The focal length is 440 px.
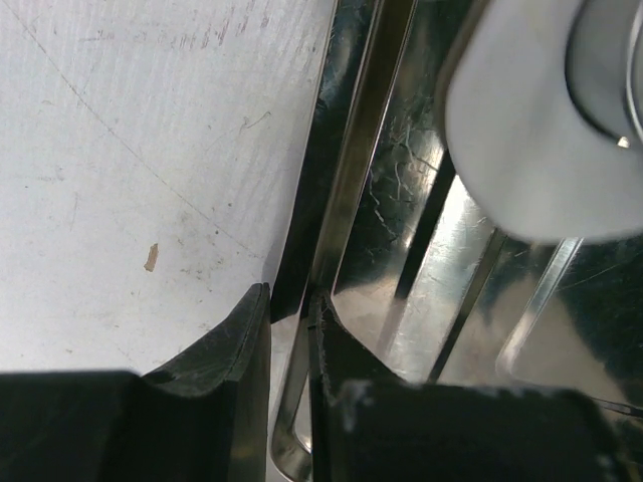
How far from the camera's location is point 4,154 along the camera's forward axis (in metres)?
0.142

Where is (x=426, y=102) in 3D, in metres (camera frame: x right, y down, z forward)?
(0.029, -0.038, 0.122)

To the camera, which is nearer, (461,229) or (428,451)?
(428,451)

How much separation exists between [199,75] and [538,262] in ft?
0.392

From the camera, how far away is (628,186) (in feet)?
0.400

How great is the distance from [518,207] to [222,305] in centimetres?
10.6

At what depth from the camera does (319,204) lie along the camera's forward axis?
0.139 meters

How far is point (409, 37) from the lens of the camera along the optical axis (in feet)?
0.379

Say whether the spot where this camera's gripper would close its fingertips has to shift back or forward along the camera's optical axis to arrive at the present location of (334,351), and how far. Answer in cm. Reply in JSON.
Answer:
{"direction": "back", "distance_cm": 6.1}

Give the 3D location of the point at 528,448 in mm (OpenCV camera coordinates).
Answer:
(14, 14, 30)

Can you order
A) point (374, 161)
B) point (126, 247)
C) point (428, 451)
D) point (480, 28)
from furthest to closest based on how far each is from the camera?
point (126, 247)
point (374, 161)
point (480, 28)
point (428, 451)

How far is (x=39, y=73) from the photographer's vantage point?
12.9cm

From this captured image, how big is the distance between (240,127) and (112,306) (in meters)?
0.091

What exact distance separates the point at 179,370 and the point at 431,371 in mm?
114

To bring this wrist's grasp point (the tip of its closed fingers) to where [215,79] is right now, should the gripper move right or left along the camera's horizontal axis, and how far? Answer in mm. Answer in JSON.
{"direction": "left", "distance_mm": 21}

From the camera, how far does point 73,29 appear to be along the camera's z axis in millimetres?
123

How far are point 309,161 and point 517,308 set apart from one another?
0.284ft

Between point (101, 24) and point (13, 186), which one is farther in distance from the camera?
point (13, 186)

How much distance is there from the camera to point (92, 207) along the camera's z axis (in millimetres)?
148

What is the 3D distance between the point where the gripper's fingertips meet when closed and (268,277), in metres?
0.012

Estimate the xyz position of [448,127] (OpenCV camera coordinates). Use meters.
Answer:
(0.035, -0.032, 0.122)

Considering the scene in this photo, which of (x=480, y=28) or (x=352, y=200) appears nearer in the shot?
(x=480, y=28)

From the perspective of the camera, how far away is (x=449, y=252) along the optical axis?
14.3 cm

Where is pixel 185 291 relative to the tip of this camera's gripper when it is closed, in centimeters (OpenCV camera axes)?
(-4.1, 0.0, 1.1)

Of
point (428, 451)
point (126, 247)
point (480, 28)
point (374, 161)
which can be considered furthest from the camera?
point (126, 247)

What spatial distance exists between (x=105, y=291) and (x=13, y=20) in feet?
0.306

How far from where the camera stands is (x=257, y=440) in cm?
9.6
